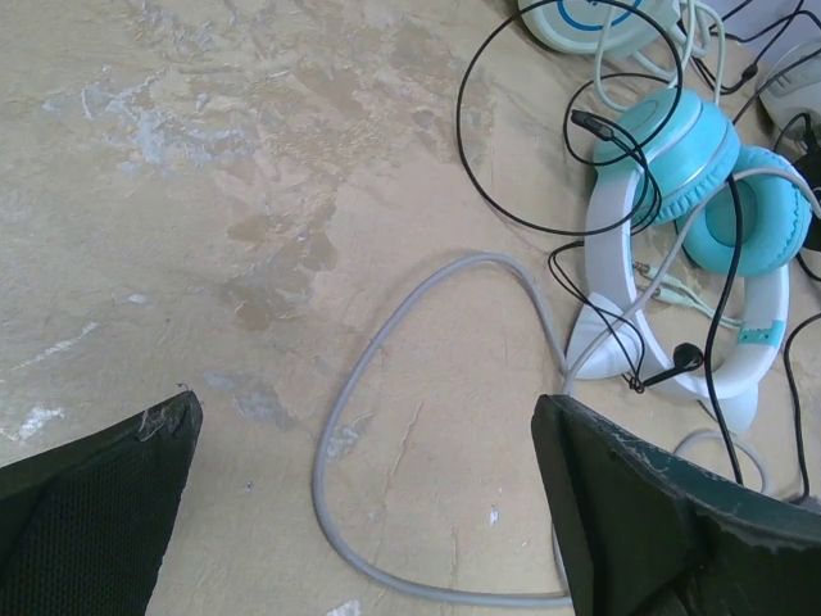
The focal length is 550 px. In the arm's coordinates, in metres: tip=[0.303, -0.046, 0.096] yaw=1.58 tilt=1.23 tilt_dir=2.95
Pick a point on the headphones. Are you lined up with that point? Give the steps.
Headphones: pixel (695, 153)
Spot straight below the gripper: (277, 440)
Offset right in the image ≈ 0.201 m
Offset up in the image ≈ 0.163 m
Image right, in the arm's axes = (cos(yaw), sin(yaw)) = (cos(1.58), sin(1.58)) = (-0.009, 1.000)
Image up, in the arm's axes = (-sin(yaw), cos(yaw)) = (-1.000, -0.009)
Move = offset right × image right + offset up × image up = 0.201 × (-0.009, 1.000) + 0.163 × (-1.000, -0.009) = (-0.165, 0.200) m
New position = tip + move = (0.303, -0.046) + (-0.165, 0.200) = (0.138, 0.154) m
Length of the move = √((-0.165)² + 0.200²) = 0.259 m
Lined up (within 0.02 m)? 0.259 ≥ 0.02, so no
